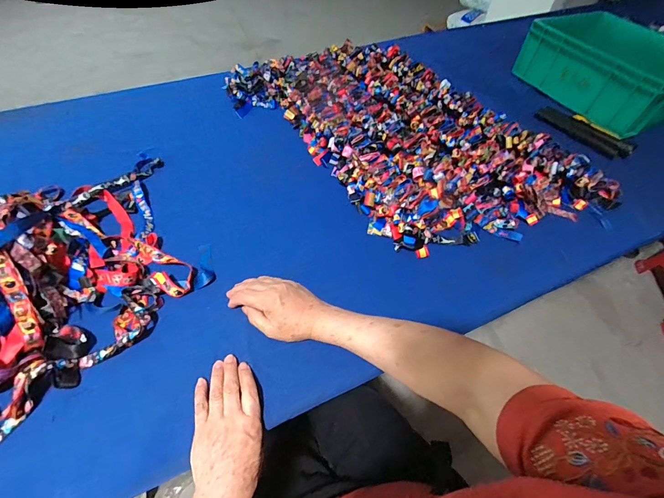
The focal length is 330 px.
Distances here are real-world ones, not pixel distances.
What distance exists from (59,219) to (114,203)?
0.355 ft

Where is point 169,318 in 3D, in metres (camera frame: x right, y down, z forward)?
(-0.257, 0.110, 0.516)

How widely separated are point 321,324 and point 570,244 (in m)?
0.53

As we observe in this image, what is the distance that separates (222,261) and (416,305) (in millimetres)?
359

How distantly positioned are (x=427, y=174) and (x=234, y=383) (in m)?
0.51

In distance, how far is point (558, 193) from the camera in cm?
67.5

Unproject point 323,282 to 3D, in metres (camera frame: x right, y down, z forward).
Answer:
(-0.017, 0.062, 0.609)

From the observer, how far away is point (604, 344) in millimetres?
1336

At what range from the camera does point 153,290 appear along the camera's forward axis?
52.8 cm

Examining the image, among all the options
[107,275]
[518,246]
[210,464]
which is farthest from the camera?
[518,246]

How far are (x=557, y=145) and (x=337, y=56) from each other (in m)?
0.67

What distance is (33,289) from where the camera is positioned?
465mm

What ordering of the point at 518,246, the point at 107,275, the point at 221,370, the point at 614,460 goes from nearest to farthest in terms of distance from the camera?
the point at 614,460 < the point at 221,370 < the point at 107,275 < the point at 518,246

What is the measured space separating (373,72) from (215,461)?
0.99 meters

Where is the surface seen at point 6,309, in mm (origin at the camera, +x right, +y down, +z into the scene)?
(-441, 82, 442)

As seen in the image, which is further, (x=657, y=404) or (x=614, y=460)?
(x=657, y=404)

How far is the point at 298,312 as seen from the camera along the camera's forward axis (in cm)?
46.7

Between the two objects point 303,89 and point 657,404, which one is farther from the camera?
point 657,404

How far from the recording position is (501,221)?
2.082ft

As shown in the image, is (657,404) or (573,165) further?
(657,404)

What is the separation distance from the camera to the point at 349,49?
40.75 inches

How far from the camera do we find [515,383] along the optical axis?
31.5 centimetres

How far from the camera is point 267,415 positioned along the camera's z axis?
17.05 inches
